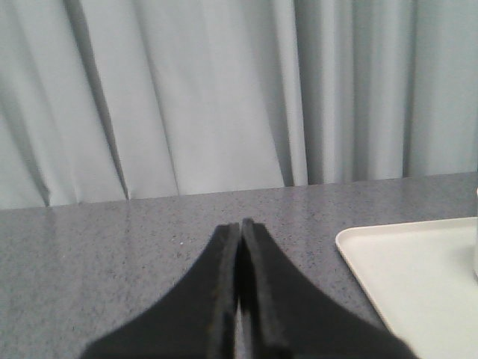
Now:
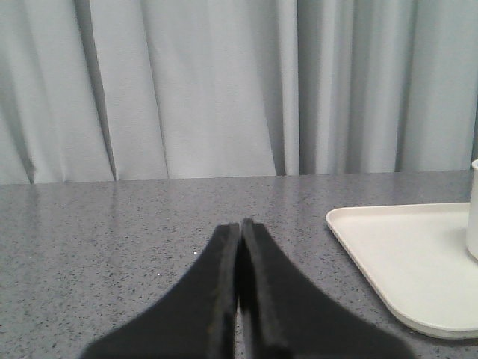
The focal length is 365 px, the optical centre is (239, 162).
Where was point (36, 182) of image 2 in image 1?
[51, 204]
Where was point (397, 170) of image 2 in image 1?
[405, 175]
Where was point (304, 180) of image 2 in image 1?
[312, 192]
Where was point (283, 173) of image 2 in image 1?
[291, 184]
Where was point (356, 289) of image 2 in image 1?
hidden
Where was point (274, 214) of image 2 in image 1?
[284, 234]
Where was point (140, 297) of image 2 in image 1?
hidden
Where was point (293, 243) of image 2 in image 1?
[304, 269]
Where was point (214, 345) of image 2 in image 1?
on the gripper
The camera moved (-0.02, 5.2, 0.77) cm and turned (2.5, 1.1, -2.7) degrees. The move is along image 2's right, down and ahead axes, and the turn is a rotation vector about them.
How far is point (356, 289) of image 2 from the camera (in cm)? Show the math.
Match in image 1: hidden, so can't triangulate
Estimated depth ≈ 30.7 cm
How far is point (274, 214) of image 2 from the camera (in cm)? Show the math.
Match in image 1: (284, 234)
Lens distortion: small
Corrected for the turn = (284, 234) rotated by (-2.5, -1.1, 2.7) degrees = (273, 252)
Parallax in y = 252 − 214 = 38 px
Pixels from centre = 252 − 162 = 90 px
Depth = (focal length × move down − pixels from centre × move ahead) ÷ parallax = (365 × 5.2 − 90 × 0.77) ÷ 38 = (1898 − 69.3) ÷ 38 = 1828.7 ÷ 38 = 48.1 cm
